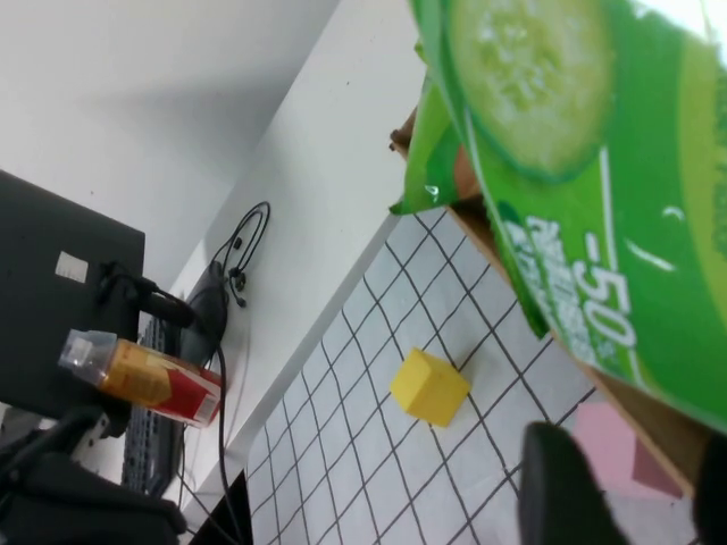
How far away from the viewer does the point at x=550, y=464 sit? ~0.099 m
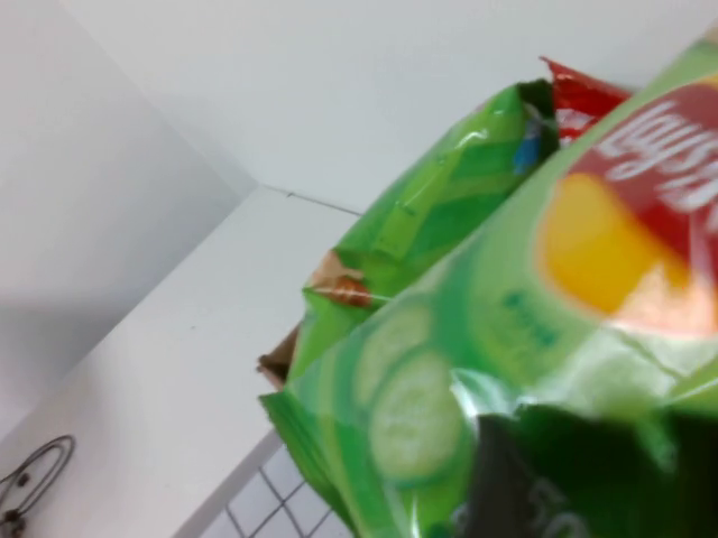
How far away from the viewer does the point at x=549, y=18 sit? ~0.318 m
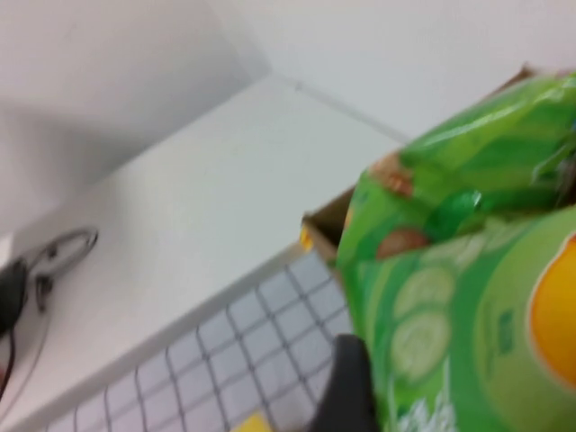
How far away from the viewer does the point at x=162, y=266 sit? ~0.744 m
